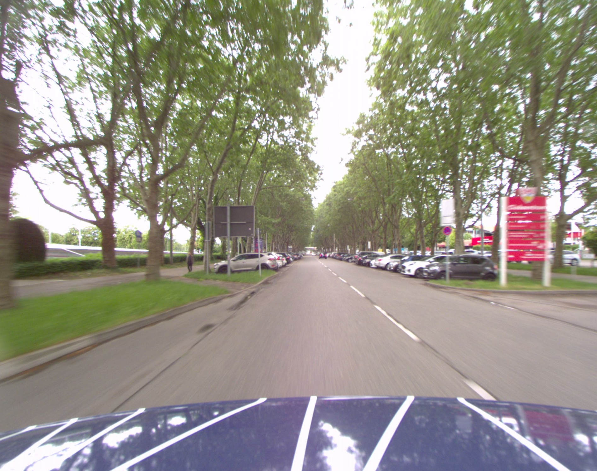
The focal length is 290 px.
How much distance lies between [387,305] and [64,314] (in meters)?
8.27

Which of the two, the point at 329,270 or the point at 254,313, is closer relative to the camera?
the point at 254,313

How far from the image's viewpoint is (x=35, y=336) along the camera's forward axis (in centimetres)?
474

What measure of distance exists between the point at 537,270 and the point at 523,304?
6.04m

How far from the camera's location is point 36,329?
5.59m

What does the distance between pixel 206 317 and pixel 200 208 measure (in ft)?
107

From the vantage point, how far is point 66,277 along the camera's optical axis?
17.3m

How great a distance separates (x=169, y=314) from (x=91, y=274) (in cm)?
1552

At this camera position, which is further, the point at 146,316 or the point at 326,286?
the point at 326,286

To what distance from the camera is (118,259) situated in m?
23.7

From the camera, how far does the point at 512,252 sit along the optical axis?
1087cm

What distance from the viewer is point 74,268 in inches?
769

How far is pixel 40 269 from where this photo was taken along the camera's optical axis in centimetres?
1710

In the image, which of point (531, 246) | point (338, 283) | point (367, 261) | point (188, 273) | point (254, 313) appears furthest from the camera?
point (367, 261)

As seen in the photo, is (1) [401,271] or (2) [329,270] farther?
(2) [329,270]

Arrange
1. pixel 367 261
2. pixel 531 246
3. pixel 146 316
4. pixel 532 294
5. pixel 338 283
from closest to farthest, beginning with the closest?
pixel 146 316 → pixel 532 294 → pixel 531 246 → pixel 338 283 → pixel 367 261

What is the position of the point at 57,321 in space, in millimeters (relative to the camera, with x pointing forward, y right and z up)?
(6204, -5023, -1824)

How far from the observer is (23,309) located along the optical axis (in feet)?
26.1

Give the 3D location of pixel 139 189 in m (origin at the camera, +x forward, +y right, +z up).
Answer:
(32.16, -16.84, 4.83)

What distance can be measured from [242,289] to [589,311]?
1191 centimetres

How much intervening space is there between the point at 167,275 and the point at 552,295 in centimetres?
2207

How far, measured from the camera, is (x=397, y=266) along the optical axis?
21762 mm

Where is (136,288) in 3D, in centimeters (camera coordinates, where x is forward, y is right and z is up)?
(1238, -679, -225)
